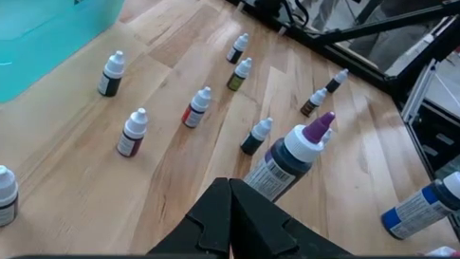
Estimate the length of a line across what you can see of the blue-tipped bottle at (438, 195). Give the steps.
True size ≈ 3.4 cm
Endpoints: (432, 183), (448, 214)
Size in pixels = sqrt((448 - 432)^2 + (214 - 183)^2) = 35 px
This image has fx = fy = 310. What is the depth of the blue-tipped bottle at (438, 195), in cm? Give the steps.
Distance = focal length * true size / size in pixels = 310 * 3.4 / 35 = 30.1 cm
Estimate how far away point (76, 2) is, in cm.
36.2
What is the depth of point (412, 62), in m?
0.675
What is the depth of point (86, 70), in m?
0.324
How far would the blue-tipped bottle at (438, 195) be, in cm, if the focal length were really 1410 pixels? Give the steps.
Distance = focal length * true size / size in pixels = 1410 * 3.4 / 35 = 137.0 cm
